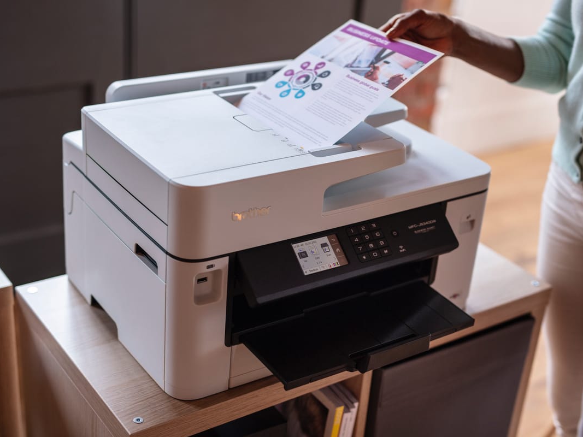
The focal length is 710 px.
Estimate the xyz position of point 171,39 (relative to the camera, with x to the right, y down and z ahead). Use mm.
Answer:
(-352, -526, 2096)

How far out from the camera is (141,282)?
1.05m

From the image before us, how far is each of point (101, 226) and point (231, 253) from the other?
0.90 ft

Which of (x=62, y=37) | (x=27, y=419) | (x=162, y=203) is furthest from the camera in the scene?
(x=62, y=37)

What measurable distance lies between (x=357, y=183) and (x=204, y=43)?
1.20m

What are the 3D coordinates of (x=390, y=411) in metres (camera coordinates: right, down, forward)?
(0.18, 0.35, 1.27)

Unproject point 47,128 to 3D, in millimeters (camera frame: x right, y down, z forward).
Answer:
(-696, -258, 2033)

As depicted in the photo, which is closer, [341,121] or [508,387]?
[341,121]

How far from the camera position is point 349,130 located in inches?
40.6

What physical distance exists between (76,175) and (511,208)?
236cm

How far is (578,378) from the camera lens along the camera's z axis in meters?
1.53

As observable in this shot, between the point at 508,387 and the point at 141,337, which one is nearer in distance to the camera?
the point at 141,337

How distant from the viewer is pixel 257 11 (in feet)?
7.32

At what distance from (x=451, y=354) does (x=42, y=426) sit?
0.78 m

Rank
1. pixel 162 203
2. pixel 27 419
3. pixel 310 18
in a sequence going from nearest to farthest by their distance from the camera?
pixel 162 203, pixel 27 419, pixel 310 18

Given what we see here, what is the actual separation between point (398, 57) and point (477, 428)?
2.55 feet

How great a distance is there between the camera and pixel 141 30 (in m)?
2.03

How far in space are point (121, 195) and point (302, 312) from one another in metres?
0.33

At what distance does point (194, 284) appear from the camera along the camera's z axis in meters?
0.98

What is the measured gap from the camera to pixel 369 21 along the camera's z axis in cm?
245

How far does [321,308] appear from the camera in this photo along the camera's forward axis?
1127 mm

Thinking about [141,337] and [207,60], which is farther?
[207,60]

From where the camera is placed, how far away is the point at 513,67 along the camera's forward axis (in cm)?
142
